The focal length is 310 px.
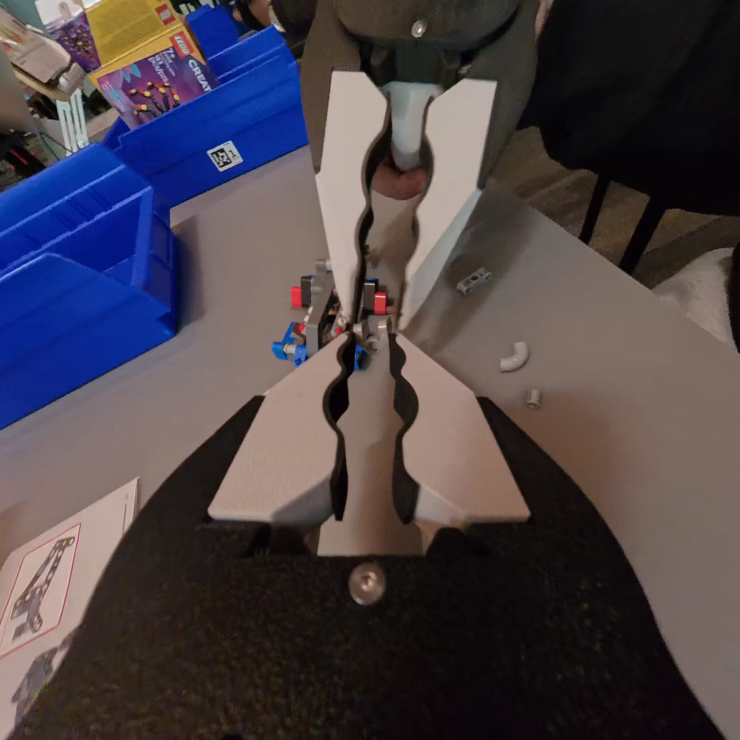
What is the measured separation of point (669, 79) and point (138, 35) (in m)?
0.551

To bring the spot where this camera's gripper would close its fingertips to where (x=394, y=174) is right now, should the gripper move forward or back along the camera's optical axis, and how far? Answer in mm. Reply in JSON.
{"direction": "forward", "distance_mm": 32}

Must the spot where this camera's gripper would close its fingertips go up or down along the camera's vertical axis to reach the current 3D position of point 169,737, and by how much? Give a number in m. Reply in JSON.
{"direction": "down", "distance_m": 0.057}

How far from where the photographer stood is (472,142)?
0.410ft

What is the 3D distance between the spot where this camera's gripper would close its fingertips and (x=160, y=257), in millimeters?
251

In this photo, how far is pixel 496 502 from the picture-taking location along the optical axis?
6.7 cm

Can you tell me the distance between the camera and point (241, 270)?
1.012 ft

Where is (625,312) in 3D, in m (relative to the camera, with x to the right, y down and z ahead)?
(0.143, -0.032, 0.174)

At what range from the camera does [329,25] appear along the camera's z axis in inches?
5.04

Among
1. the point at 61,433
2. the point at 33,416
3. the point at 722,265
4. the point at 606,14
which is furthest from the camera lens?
the point at 33,416

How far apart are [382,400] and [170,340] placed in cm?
21.7

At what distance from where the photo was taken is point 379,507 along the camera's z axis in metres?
0.162

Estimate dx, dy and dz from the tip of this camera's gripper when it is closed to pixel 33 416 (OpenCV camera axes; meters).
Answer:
(-0.312, 0.057, 0.135)

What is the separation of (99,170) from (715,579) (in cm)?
54.4

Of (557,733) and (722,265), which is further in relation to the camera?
(722,265)

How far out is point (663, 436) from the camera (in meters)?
0.141

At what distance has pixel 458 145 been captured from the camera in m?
0.126

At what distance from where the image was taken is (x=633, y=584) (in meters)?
0.054

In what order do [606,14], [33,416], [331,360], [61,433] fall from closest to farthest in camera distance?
[331,360]
[606,14]
[61,433]
[33,416]

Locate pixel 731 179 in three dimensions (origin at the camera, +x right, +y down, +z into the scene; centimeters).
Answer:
(23.4, -12.4, 20.1)

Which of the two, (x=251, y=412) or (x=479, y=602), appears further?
(x=251, y=412)

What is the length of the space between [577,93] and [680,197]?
0.119 m

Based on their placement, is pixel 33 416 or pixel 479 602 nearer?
pixel 479 602

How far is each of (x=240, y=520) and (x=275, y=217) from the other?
34.9cm

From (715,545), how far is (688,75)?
9.48 inches

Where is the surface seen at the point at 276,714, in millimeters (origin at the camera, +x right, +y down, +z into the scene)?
(-11, 42, 38)

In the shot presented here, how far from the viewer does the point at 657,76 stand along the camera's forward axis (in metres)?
0.174
